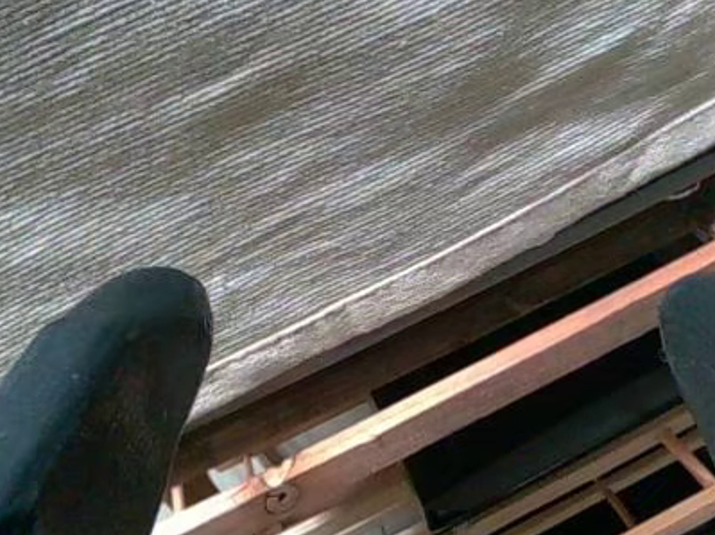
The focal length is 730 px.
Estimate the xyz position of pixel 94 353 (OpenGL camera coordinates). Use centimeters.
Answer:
(-2.5, -0.8, -7.2)

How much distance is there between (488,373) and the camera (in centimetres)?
23.6

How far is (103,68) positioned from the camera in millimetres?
155

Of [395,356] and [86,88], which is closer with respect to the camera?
[86,88]

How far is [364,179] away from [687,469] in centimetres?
34.5

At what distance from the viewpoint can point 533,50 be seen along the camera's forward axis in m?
0.188

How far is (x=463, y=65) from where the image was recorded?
7.22 inches

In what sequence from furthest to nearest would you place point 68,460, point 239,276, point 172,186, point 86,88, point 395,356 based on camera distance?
1. point 395,356
2. point 239,276
3. point 172,186
4. point 86,88
5. point 68,460

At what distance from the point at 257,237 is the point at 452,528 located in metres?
0.319

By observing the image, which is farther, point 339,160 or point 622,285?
point 622,285

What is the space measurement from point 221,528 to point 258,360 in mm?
59

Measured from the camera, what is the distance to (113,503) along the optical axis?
7.4 cm

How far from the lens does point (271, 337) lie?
0.733 ft

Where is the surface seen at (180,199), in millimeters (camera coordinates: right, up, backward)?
(-44, 17, -183)

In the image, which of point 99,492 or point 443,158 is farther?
point 443,158

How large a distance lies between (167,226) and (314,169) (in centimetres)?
4.0

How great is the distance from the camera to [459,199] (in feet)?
0.690

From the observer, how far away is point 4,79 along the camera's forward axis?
0.150 m

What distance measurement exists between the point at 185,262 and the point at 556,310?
133 millimetres

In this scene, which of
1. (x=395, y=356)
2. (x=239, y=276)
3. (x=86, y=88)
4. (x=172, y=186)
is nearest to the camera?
(x=86, y=88)

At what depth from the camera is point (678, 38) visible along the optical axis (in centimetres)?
20.1

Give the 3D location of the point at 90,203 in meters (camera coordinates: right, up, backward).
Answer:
(-0.063, 0.015, -0.176)

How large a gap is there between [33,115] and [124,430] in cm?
10.5
